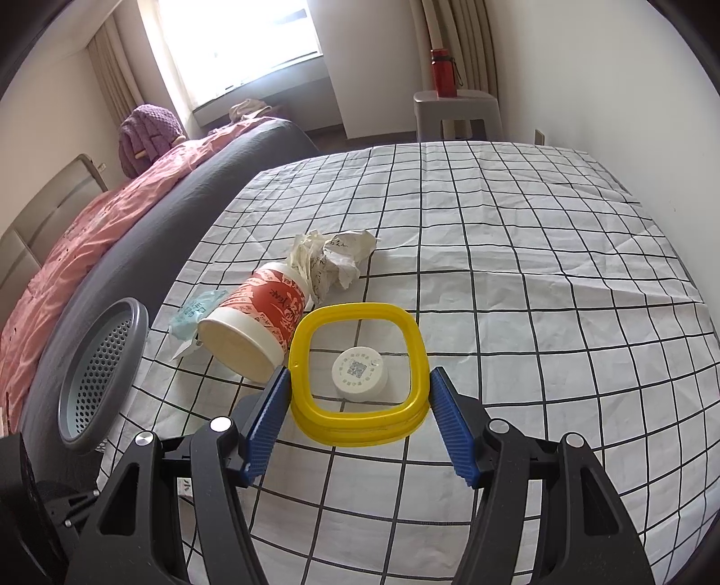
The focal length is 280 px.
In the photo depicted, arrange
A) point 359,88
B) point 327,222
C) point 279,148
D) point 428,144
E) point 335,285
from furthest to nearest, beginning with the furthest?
point 359,88
point 279,148
point 428,144
point 327,222
point 335,285

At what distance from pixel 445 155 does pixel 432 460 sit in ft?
1.454

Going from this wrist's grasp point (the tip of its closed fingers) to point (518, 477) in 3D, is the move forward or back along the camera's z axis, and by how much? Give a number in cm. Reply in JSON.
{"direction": "back", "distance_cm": 8.0}

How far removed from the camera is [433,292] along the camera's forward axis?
22.6 centimetres

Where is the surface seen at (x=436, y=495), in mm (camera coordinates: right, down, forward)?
(45, 114, 129)

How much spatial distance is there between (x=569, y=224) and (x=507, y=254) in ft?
0.377

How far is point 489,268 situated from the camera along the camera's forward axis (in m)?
0.224

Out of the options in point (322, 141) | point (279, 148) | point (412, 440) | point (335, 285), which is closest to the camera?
point (412, 440)

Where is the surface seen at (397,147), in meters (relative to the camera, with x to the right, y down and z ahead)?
(0.070, -0.288, 0.459)

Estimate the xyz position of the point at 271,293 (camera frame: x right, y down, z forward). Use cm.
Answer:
(-6.5, -0.6, 19.5)

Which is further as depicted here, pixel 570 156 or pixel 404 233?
pixel 570 156

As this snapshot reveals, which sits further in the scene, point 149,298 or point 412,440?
point 149,298

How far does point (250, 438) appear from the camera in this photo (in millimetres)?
69

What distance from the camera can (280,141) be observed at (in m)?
0.903

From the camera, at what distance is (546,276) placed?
0.202 m

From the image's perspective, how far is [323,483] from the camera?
0.148m

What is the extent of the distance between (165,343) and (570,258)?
44.4 cm

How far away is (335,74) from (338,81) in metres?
0.056

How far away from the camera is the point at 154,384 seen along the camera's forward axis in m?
0.226

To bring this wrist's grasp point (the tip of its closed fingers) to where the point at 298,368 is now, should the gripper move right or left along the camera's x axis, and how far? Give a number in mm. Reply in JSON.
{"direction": "left", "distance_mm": 27}

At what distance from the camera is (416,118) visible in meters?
0.758

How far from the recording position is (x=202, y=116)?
185.1cm

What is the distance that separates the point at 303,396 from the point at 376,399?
0.283 feet

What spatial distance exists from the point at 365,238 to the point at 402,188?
147 mm

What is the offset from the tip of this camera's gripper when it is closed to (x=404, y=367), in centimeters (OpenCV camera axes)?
(3.1, 1.0, 6.2)

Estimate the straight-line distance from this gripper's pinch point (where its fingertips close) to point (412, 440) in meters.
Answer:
0.066

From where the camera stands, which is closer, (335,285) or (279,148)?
(335,285)
